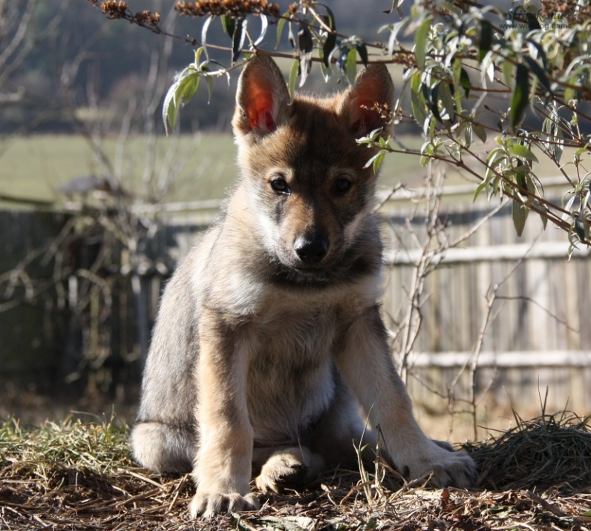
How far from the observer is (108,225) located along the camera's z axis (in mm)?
11307

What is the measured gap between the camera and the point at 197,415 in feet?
11.6

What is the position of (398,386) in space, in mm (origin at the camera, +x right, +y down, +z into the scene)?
(478, 561, 3515)

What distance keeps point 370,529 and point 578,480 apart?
102 centimetres

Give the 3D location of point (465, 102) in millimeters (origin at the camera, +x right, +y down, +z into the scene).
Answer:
(1496, -1431, 6639)

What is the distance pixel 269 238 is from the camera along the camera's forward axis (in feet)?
11.5

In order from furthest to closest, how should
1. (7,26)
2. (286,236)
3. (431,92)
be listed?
(7,26)
(286,236)
(431,92)

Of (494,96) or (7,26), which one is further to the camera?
(7,26)

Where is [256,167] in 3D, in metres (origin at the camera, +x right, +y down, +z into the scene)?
(-0.19, -0.47, 3.62)

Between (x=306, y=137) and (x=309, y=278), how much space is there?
64cm

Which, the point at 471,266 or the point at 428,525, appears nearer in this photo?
the point at 428,525

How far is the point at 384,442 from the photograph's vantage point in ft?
11.2

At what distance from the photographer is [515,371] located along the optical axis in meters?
9.19

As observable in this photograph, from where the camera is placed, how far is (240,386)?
11.0 ft

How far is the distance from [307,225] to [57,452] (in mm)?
1755

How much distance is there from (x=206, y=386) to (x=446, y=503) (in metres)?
1.16

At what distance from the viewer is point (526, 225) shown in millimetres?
8763

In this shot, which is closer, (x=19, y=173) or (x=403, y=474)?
(x=403, y=474)

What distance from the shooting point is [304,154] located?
3.40 meters

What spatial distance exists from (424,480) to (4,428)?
2410 mm

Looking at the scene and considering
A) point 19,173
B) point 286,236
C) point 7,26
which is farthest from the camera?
point 19,173

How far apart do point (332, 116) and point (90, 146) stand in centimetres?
856

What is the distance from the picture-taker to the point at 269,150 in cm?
357
